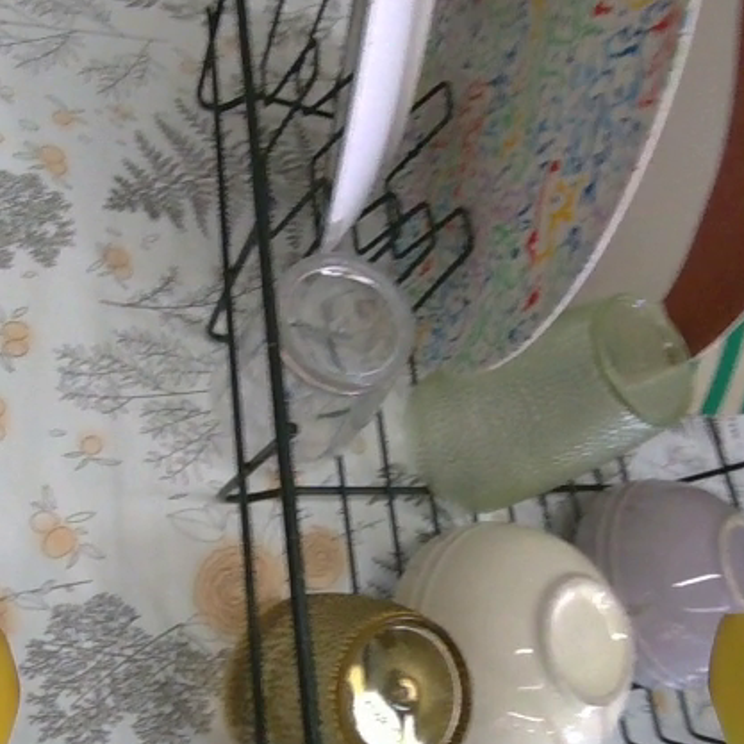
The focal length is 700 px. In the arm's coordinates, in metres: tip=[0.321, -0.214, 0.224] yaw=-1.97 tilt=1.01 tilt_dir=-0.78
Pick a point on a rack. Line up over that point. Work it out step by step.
Rack: at (662, 743)
Going straight down, the gripper lands at: (71, 708)
Gap right in the image ≈ 0.328 m
Gap up in the image ≈ -0.015 m
Image right, in the arm's axes = (cos(yaw), sin(yaw)) = (cos(-1.97), sin(-1.97)) = (-0.389, -0.921)
Image up, in the arm's axes = (-sin(yaw), cos(yaw)) = (0.921, -0.389)
Move = gap right · image right + gap up · image up = 0.328 · (-0.389, -0.921) + (-0.015) · (0.921, -0.389) = (-0.141, -0.296) m
Target = tip + move = (0.321, -0.214) + (-0.141, -0.296) = (0.180, -0.510) m
Distance to move = √((-0.141)² + (-0.296)²) = 0.328 m
Already lined up (within 0.02 m)? 0.328 ≥ 0.02, so no
